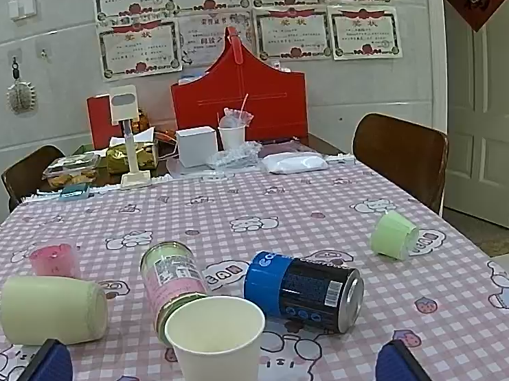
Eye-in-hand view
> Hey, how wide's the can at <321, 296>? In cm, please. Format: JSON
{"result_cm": 5.9}
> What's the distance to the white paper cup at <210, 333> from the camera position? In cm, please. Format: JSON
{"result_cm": 33.6}
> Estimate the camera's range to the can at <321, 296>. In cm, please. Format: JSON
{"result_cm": 39.4}
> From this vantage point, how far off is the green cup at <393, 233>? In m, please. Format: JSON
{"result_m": 0.516}
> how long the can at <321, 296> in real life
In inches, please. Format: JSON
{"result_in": 4.8}
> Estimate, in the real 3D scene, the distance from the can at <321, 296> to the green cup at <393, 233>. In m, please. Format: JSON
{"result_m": 0.185}
